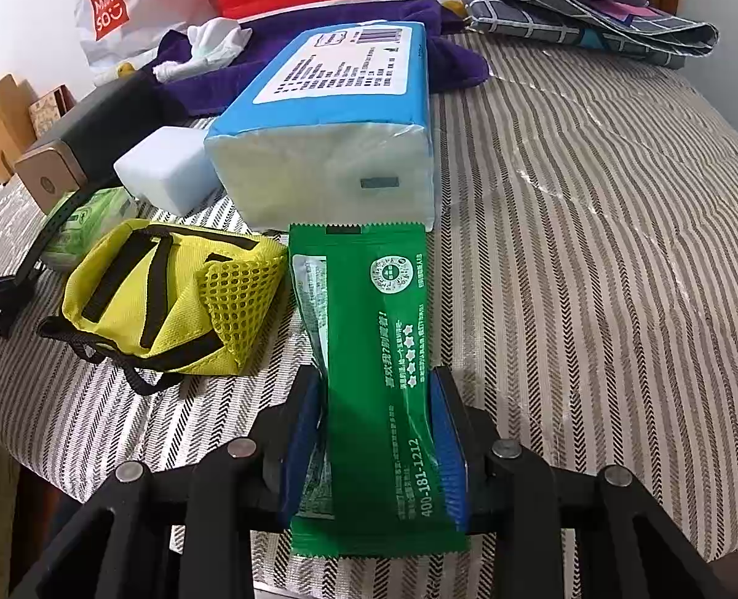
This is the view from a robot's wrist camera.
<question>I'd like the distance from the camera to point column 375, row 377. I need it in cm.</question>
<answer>The camera sees point column 375, row 377 at a depth of 10.4 cm.</answer>
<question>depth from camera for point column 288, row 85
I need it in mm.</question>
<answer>From where the picture was taken, point column 288, row 85 is about 146 mm away.</answer>
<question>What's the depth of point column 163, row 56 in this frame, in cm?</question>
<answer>The range from the camera to point column 163, row 56 is 36.7 cm.</answer>
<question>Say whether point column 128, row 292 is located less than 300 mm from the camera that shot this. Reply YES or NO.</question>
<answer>YES.</answer>
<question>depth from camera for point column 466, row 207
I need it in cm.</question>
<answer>From the viewpoint of this photo, point column 466, row 207 is 17.4 cm away.</answer>
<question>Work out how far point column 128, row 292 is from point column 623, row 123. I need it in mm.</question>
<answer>A straight line from point column 128, row 292 to point column 623, row 123 would be 330 mm long.</answer>
